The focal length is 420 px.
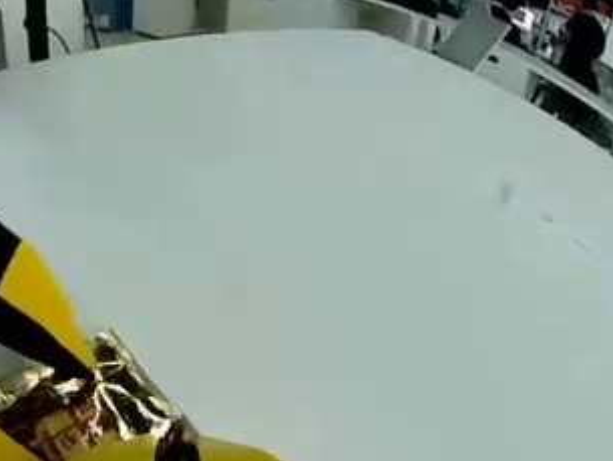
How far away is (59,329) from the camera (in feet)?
0.347

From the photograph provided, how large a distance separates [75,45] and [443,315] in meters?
2.019

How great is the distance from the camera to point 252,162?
269 millimetres

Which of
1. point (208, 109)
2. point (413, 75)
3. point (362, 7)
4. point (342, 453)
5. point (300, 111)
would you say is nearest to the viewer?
point (342, 453)

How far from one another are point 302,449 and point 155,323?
0.239 ft

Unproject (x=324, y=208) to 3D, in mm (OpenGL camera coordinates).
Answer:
(11, 13, -246)

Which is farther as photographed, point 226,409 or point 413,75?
point 413,75

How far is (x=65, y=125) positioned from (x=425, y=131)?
320 mm

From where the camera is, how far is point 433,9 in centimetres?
204.8

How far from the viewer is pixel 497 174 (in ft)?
1.221

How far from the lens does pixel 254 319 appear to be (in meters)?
0.167

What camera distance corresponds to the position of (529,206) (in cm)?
33.7

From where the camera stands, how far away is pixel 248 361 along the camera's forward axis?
0.492ft

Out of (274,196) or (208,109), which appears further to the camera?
(208,109)

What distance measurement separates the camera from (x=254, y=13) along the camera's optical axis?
2527 mm

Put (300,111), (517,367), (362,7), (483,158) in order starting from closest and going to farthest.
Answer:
(517,367) → (300,111) → (483,158) → (362,7)

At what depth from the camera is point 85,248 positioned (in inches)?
6.78

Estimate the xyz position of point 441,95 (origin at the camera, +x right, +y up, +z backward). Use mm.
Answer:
(196, 183, -555)

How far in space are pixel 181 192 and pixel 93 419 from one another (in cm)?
13.9

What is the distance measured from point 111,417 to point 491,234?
0.837 feet

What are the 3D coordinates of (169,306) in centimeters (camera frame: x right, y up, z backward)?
(-5.3, -3.0, -16.0)

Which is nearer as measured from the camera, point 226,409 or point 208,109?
point 226,409

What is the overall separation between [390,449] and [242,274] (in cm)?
9.8
